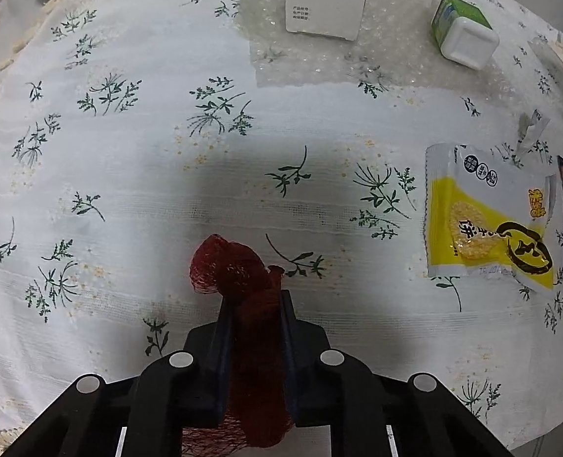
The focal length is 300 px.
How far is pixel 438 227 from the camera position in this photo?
0.138 metres

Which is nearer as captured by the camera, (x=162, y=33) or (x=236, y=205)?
(x=236, y=205)

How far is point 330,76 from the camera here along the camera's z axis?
167 millimetres

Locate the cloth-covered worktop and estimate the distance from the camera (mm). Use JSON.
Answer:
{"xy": [109, 183], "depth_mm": 141}

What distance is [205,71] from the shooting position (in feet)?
0.538

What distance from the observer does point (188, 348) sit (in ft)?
0.276

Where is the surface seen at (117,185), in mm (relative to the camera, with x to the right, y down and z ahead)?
(-85, -23, 141)

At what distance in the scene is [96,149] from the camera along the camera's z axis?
0.479 feet

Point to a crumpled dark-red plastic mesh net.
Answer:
[227,266]

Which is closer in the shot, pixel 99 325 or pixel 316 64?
pixel 99 325

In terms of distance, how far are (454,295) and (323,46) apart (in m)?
0.170

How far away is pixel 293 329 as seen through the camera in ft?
0.301

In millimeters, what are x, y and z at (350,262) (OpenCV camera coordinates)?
(32, 16, 138)

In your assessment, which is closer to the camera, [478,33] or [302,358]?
[302,358]

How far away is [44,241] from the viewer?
12.9 centimetres

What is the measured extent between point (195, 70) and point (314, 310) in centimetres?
15.4

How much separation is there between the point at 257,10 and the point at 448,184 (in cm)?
18.1

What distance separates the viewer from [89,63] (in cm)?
16.6

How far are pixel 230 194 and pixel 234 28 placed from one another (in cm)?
12.9
